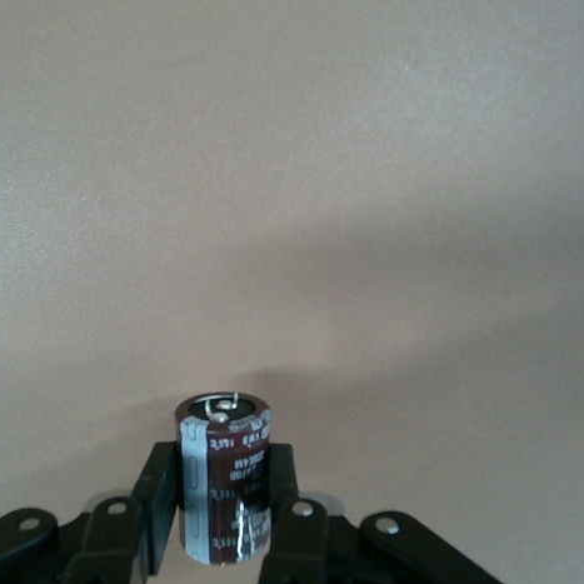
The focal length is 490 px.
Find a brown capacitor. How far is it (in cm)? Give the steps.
Location: (221, 458)
Opposite edges: (223, 393), (223, 564)
Apparent span = 564 - 393 = 171 px
Actual span ≈ 5.1 cm
Depth = focal length × actual span / apparent span = 490 × 5.1 / 171 = 14.6 cm
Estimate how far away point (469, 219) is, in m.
0.20
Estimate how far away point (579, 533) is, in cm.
22.1
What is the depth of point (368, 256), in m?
0.20
